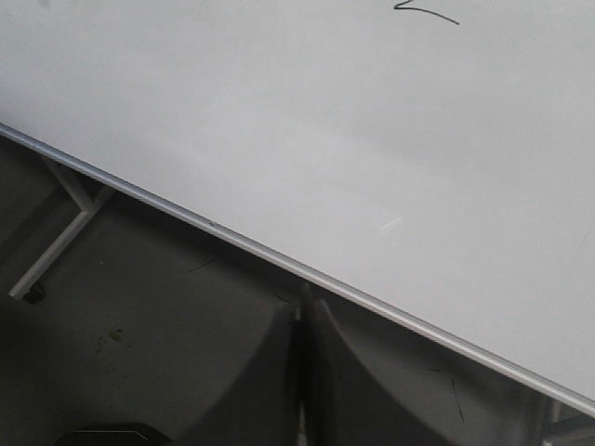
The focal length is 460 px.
**Question:** Now find how far the rail at x=280, y=261 is from pixel x=141, y=150.
**Answer:** 0.214 m

**Question:** Report the depth value at pixel x=67, y=183.
**Answer:** 1.194 m

**Question:** Pixel x=81, y=282 vs the rail at x=280, y=261: is the first one nearer the camera? Yes or no?
**Answer:** no

**Question:** Where along the depth axis is pixel x=317, y=68, counting from the camera?
**Answer:** 0.421 m

